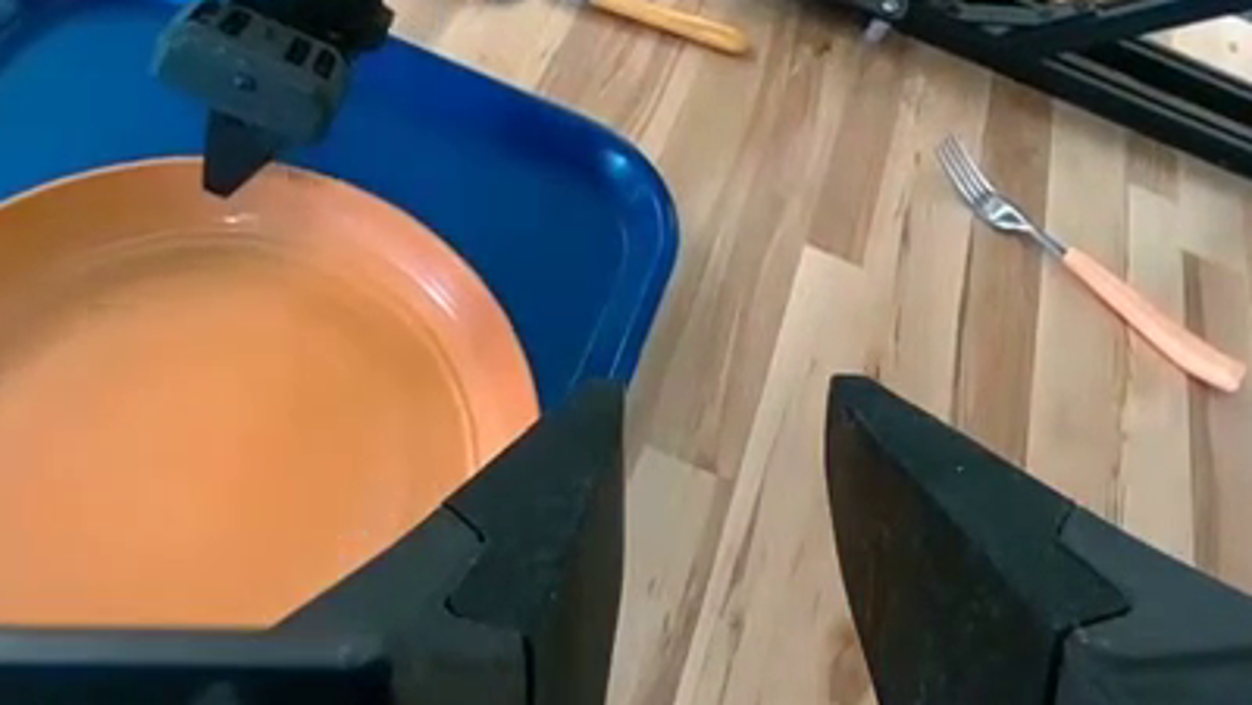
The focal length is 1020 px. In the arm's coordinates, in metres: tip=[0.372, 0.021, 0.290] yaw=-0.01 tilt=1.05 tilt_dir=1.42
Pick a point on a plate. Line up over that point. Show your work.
Plate: at (107, 399)
Going straight down, the gripper lands: below the picture
Error right in the picture ≈ -0.156 m
Error up in the picture ≈ 0.146 m
Picture right, in the arm's axes = (cos(yaw), sin(yaw)) = (cos(-0.01), sin(-0.01)) = (1.000, -0.010)
Picture up, in the arm's axes = (-sin(yaw), cos(yaw)) = (0.010, 1.000)
Move = error right × picture right + error up × picture up = -0.156 × (1.000, -0.010) + 0.146 × (0.010, 1.000) = (-0.155, 0.148) m
New position = tip + move = (0.372, 0.021) + (-0.155, 0.148) = (0.217, 0.169) m
Distance to move = √((-0.155)² + 0.148²) = 0.214 m
Lined up before moving (within 0.02 m)? 0.214 ≥ 0.02, so no
